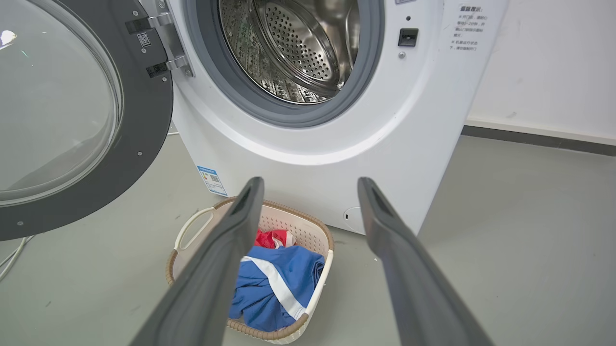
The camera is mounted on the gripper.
I'd like to know which is nearer the camera: pixel (352, 20) or pixel (507, 323).
=> pixel (507, 323)
the depth at pixel (549, 210)? Round it.
=> Approximately 63 cm.
From the camera's point of view, which is nearer: pixel (359, 307) or pixel (403, 145)?
=> Pixel (403, 145) is closer.
How far away from the viewer does pixel (489, 314) sit? Round it.
=> The depth is 47 cm.
Compute the depth of pixel (71, 234) in camera coordinates. Round it.
=> Around 72 cm.
How distant is pixel (359, 307) from pixel (352, 20)? Round it.
=> roughly 71 cm
